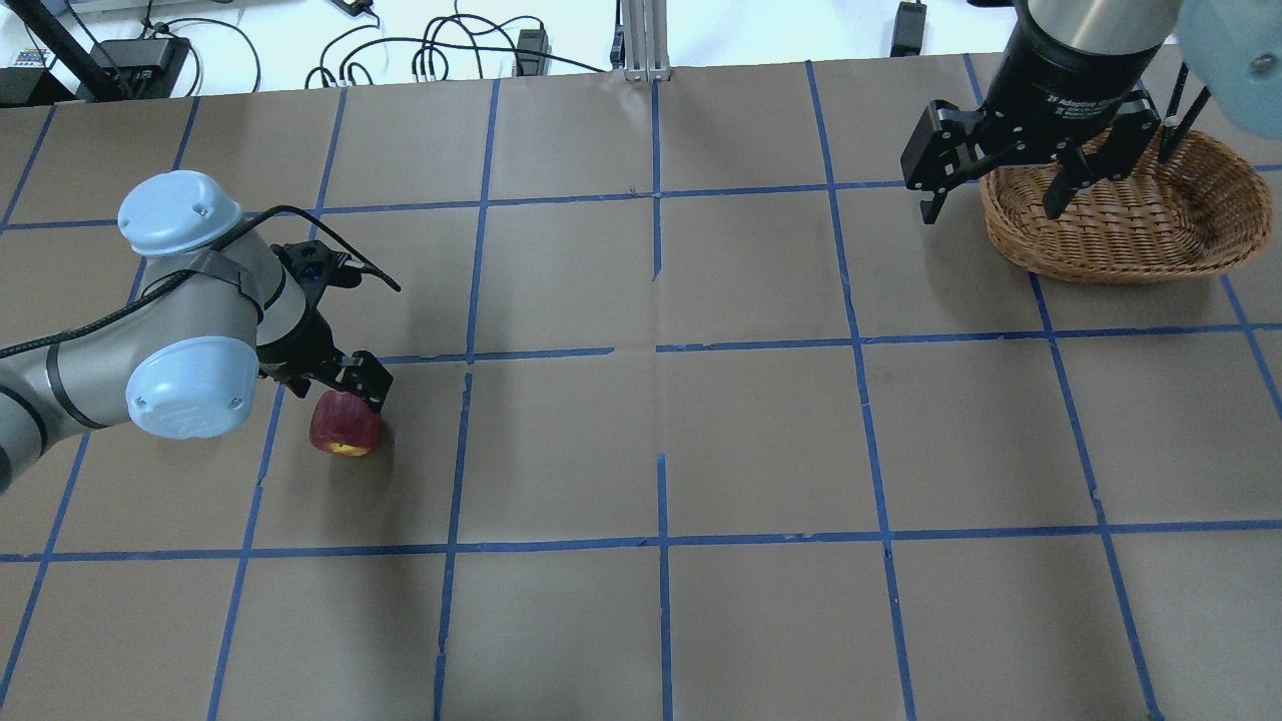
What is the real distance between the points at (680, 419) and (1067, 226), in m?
0.562
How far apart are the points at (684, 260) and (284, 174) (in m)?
0.612
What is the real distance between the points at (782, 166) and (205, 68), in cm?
103.8
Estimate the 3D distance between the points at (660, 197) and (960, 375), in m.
0.457
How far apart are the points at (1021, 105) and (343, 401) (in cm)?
71.6
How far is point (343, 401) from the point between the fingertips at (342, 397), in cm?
0.7
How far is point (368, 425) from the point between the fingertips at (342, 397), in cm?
4.4
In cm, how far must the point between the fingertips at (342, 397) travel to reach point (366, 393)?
7.3
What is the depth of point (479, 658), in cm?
74.5
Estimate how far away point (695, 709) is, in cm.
71.2
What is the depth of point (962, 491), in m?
0.794
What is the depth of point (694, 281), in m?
0.922
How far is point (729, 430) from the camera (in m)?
0.835
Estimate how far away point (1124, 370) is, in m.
0.837
